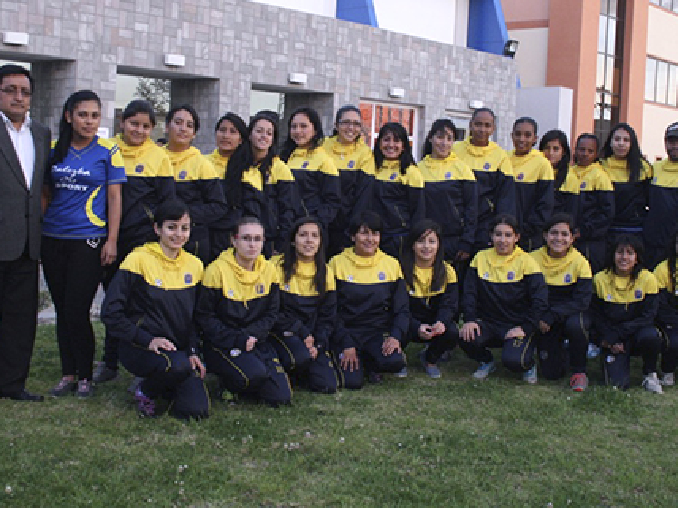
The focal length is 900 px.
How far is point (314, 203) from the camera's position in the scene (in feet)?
20.9

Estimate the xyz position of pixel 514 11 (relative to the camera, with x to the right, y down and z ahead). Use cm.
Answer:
(576, -798, 2960)

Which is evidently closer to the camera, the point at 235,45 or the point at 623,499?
the point at 623,499

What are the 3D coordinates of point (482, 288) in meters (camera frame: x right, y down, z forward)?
(1.04, 0.25, 6.52)

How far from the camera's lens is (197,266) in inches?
211

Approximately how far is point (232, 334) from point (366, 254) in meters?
1.24

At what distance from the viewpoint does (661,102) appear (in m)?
33.3

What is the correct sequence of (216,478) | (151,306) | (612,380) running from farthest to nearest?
(612,380) → (151,306) → (216,478)

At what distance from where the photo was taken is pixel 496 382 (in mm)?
6293

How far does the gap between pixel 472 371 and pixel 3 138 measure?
144 inches

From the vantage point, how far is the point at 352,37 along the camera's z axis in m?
17.1

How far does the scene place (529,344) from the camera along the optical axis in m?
6.30

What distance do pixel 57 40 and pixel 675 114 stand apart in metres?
27.1

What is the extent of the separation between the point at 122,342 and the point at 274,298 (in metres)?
0.97

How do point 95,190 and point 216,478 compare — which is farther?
point 95,190

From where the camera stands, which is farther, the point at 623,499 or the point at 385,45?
the point at 385,45

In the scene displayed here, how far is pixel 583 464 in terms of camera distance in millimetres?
4501

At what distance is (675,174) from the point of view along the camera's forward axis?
6.82 meters

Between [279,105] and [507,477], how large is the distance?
528 inches

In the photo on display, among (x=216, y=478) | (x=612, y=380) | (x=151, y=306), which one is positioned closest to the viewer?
(x=216, y=478)

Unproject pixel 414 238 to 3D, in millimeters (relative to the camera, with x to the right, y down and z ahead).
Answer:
(531, -112, 6336)

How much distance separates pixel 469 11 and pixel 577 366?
53.4 feet

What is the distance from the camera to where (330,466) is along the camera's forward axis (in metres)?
4.32
